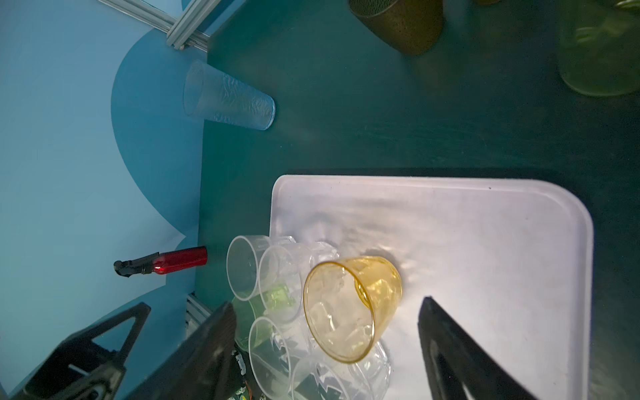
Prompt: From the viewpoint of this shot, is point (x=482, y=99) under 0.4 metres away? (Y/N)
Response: Y

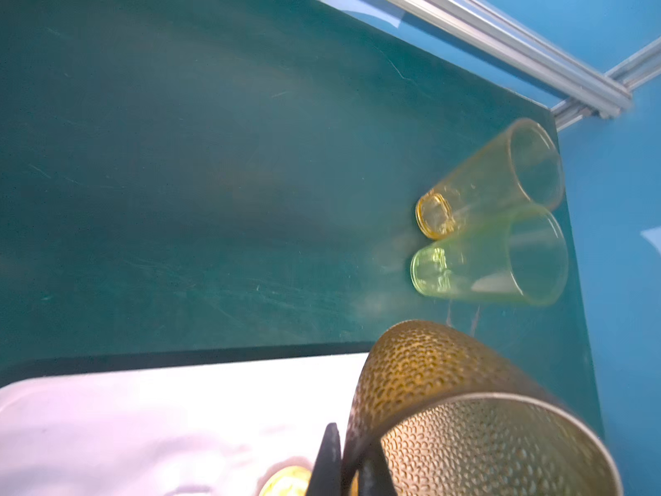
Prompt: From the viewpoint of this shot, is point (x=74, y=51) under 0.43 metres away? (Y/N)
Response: Y

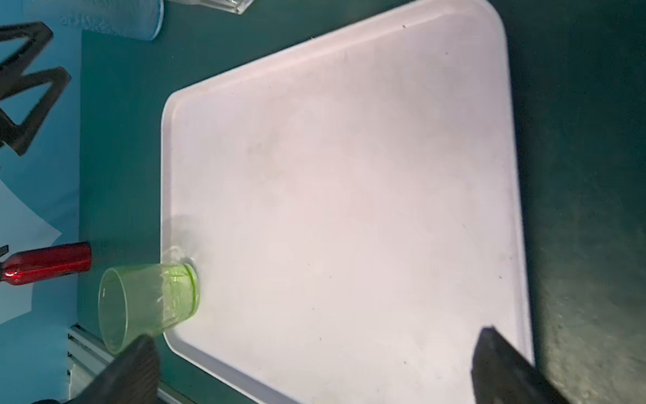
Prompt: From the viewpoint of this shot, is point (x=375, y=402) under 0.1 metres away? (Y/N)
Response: N

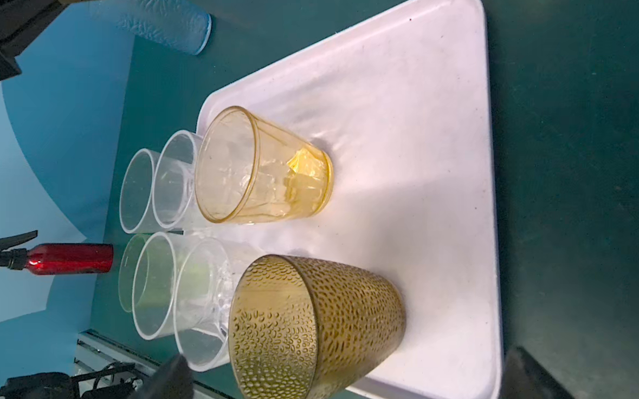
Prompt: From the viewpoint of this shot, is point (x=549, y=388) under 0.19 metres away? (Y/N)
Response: Y

